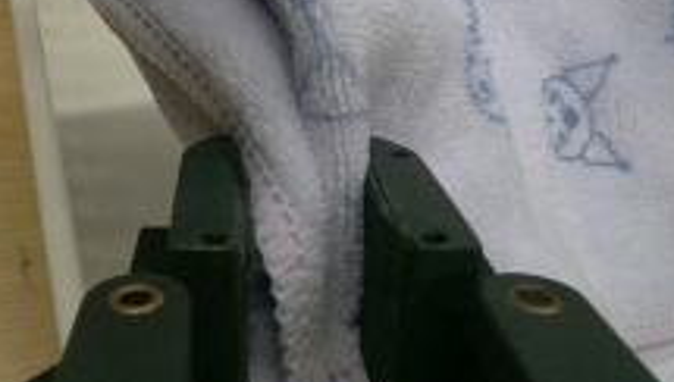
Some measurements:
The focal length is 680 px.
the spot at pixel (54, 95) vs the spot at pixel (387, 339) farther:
The spot at pixel (54, 95).
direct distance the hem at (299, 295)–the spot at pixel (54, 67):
0.197 meters.
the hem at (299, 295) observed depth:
0.089 meters.
